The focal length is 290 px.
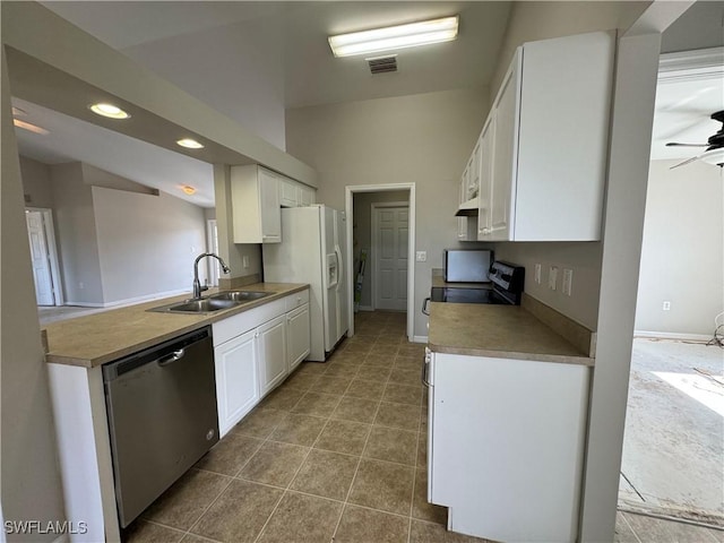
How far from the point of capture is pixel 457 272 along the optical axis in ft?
10.6

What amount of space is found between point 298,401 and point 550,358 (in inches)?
79.2

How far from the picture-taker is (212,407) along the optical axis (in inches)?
70.6

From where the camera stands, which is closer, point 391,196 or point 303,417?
point 303,417

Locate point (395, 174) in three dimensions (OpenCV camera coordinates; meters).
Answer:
(0.44, -1.28, 3.82)

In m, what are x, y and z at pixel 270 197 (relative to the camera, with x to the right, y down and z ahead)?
(-0.95, -0.77, 3.01)

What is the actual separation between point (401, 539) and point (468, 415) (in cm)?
66

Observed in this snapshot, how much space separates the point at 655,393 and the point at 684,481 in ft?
3.86

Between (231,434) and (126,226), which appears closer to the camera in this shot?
(231,434)

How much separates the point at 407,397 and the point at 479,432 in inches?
52.1

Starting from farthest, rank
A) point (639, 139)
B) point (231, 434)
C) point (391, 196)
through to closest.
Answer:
point (391, 196), point (231, 434), point (639, 139)

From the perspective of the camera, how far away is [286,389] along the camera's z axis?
2.68 metres

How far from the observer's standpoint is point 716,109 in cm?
232

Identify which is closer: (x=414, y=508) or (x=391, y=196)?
(x=414, y=508)

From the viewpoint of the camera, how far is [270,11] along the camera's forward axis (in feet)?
7.26

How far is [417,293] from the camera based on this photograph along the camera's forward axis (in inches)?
155

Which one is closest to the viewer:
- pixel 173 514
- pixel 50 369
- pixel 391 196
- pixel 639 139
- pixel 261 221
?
pixel 639 139

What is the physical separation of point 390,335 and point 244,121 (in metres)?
3.45

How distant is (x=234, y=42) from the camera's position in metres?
2.43

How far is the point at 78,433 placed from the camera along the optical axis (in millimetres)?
1209

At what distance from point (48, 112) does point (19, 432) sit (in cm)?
536

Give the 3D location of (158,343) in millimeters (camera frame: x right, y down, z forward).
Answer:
(-1020, 361, 1449)

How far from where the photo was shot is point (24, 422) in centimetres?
114
